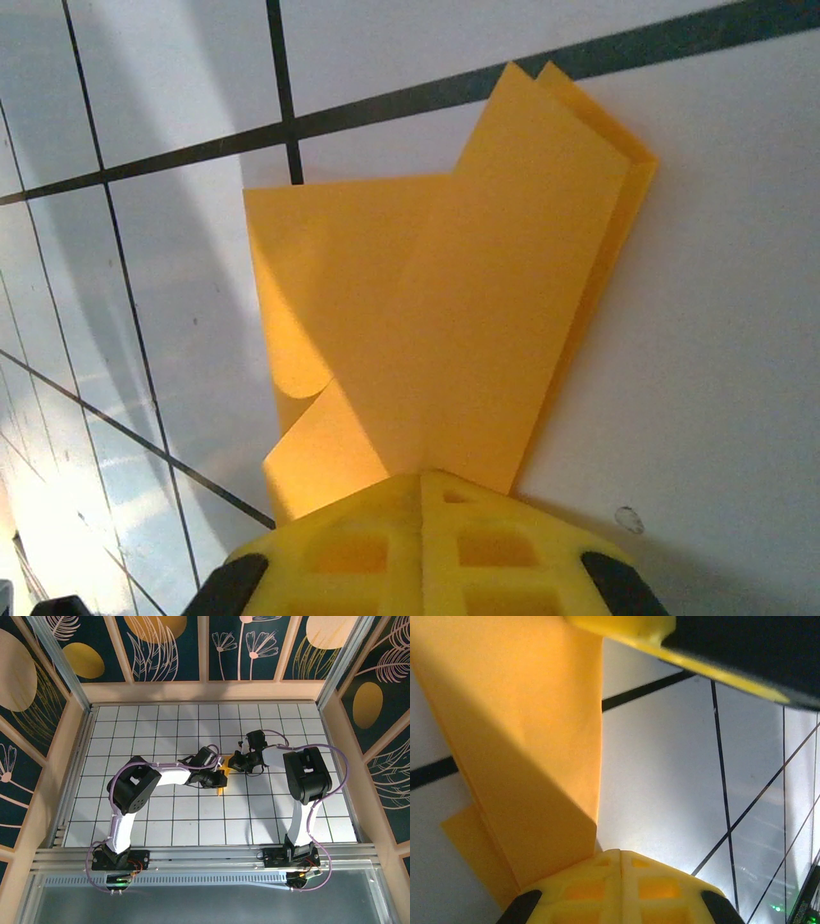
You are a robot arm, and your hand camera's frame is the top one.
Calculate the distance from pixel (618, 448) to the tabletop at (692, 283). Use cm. 2.4 centimeters.
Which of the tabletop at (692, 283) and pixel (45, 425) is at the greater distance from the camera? Pixel (45, 425).
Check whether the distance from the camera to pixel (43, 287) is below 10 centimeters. No.
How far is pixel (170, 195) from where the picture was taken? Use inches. 5.3 inches.
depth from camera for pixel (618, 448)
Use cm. 6.7 centimeters.
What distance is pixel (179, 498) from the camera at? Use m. 0.187 meters.
